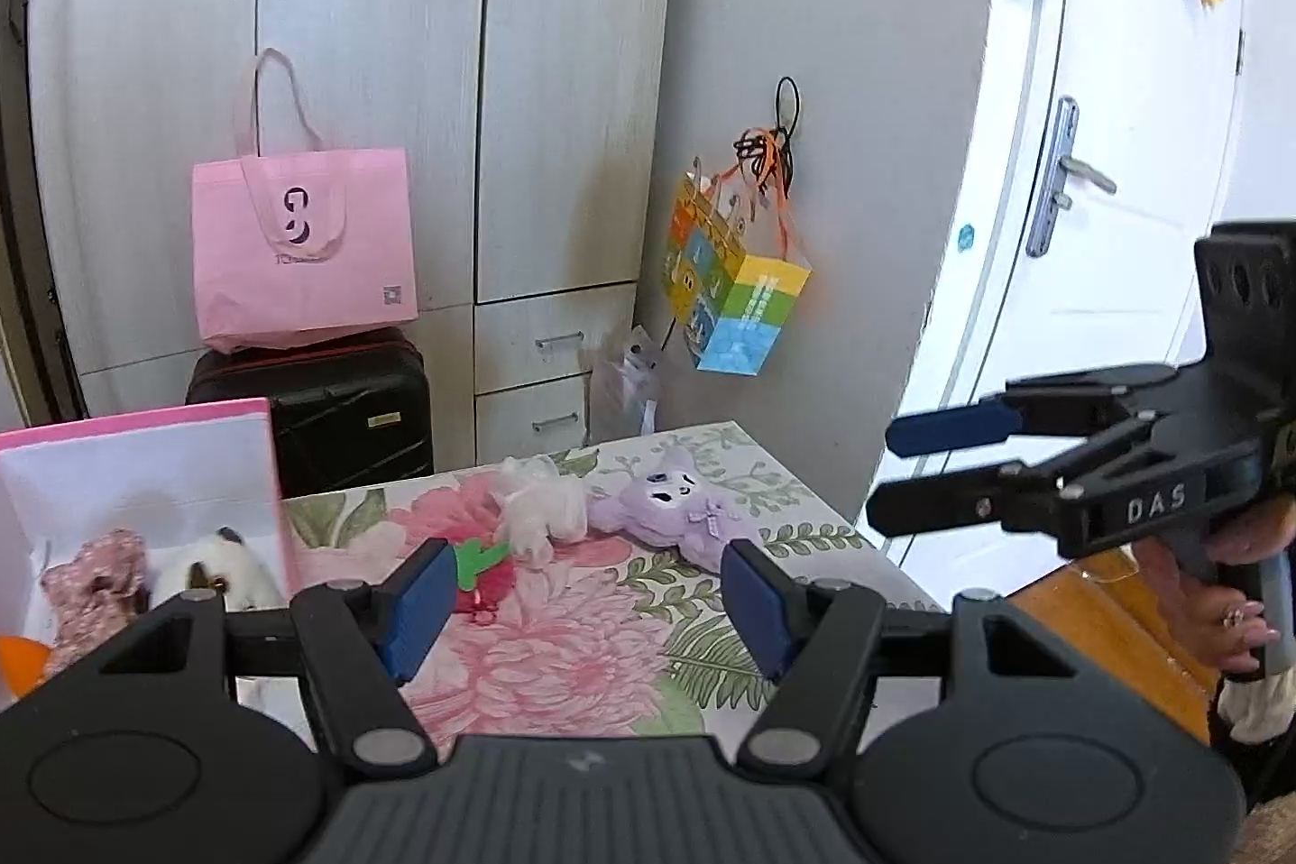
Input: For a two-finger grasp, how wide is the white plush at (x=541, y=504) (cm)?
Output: 5 cm.
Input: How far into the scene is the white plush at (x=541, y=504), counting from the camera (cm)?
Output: 44 cm.
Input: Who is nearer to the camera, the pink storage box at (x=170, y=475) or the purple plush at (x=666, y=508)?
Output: The pink storage box.
